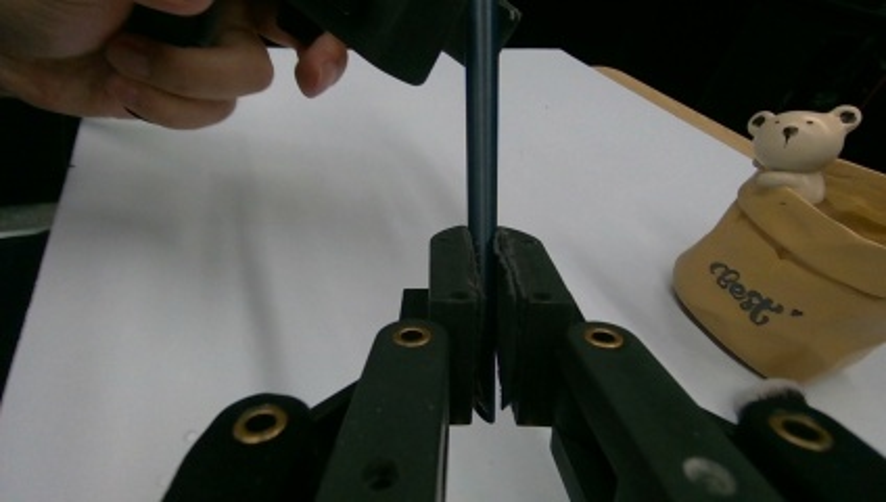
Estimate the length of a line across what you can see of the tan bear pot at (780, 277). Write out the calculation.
True span ≈ 7.9 cm
Edge pixels: (779, 189), (779, 375)
Span in pixels = 375 - 189 = 186 px
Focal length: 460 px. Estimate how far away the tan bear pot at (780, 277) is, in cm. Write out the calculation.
Depth = focal length × true span / span in pixels = 460 × 7.9 / 186 = 19.5 cm
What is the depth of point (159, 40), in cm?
15.7
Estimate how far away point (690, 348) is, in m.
0.21
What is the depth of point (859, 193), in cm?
20.0
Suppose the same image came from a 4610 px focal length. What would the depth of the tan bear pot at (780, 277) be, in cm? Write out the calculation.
Depth = focal length × true span / span in pixels = 4610 × 7.9 / 186 = 195.8 cm
